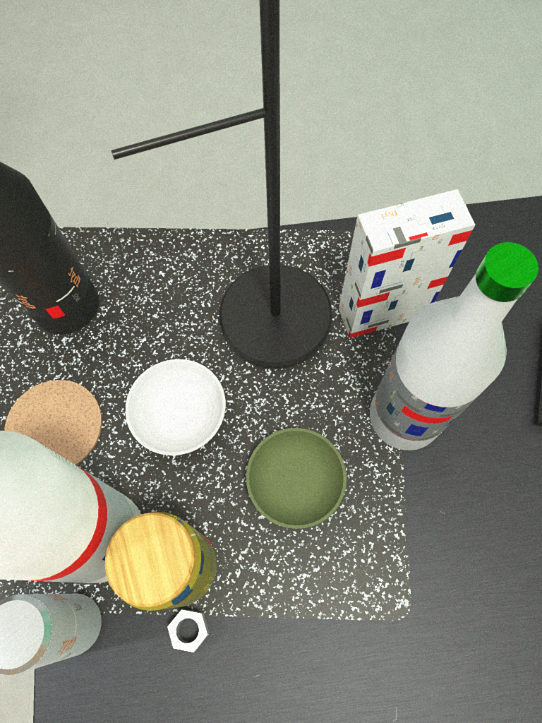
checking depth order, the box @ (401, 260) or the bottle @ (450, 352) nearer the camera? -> The bottle.
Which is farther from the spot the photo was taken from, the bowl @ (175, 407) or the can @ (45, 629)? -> The bowl.
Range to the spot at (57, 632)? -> About 431 mm.
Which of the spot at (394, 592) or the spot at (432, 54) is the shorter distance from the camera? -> The spot at (394, 592).
